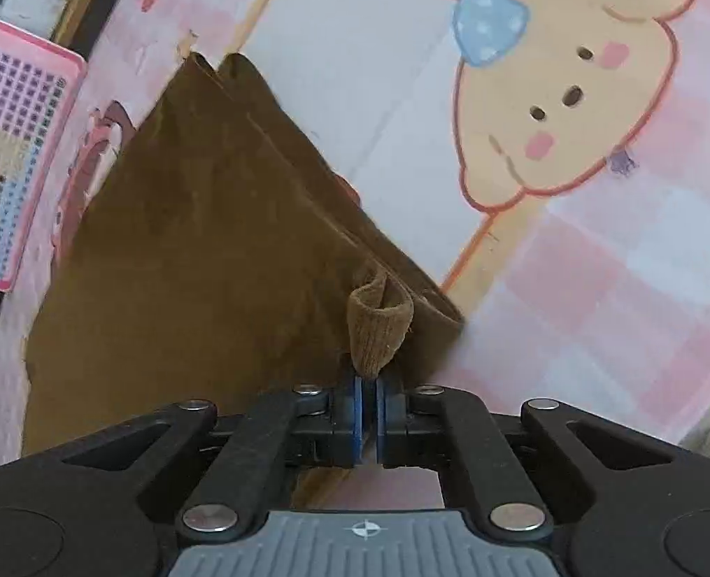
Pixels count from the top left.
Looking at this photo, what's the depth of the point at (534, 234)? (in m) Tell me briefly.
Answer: The point at (534, 234) sits about 0.145 meters away.
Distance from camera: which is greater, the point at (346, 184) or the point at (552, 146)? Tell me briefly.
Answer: Farther: the point at (346, 184)
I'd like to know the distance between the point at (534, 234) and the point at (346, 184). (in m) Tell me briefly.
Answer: 0.075 meters
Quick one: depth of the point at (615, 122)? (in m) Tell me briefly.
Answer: Maybe 0.130 meters.
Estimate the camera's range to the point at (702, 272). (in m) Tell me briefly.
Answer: It's 0.111 meters away.
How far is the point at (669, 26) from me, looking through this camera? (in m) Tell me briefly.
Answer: Looks like 0.118 meters.
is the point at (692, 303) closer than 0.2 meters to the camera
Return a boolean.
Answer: true
